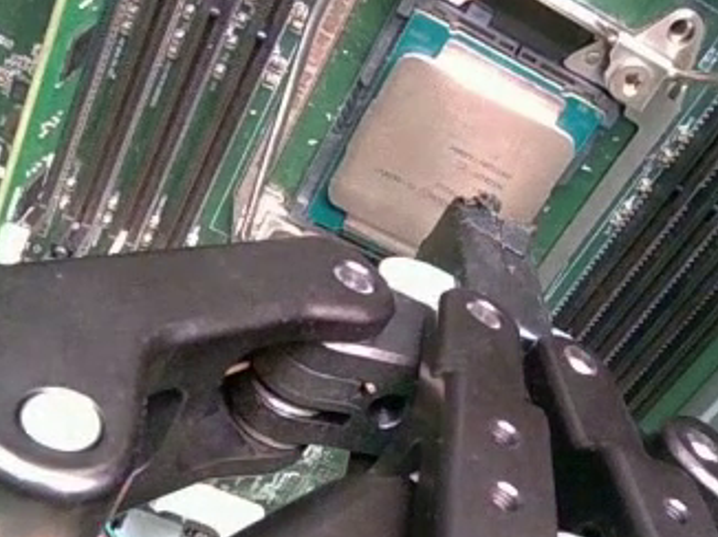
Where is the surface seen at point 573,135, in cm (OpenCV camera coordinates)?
(4.5, -2.8, 18.3)

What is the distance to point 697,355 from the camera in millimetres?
215

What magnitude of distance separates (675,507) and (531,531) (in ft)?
0.085

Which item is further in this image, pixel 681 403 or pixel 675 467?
pixel 681 403

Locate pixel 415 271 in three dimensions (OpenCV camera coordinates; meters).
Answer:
(0.009, 0.001, 0.136)

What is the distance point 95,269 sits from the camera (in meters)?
0.089

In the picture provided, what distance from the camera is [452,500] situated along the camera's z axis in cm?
7.7

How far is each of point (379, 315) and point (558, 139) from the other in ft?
0.289

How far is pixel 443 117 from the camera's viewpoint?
18.1cm

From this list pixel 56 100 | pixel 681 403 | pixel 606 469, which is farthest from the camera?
pixel 681 403

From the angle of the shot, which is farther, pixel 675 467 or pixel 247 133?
pixel 247 133

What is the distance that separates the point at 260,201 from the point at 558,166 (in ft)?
0.220

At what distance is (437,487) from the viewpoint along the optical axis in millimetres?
80

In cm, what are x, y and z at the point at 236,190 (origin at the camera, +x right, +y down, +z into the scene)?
(-2.7, -1.8, 20.0)

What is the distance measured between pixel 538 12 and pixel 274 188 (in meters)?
0.069

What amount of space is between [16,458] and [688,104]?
16.1 centimetres

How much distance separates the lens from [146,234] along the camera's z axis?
0.677 ft

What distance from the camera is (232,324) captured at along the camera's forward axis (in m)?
0.093

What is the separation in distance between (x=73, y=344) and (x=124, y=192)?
12.8 cm

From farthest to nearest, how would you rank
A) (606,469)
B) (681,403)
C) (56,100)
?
1. (681,403)
2. (56,100)
3. (606,469)

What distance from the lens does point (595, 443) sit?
0.105 meters

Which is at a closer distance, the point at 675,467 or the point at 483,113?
the point at 675,467

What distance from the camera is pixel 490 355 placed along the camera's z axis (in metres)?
0.109
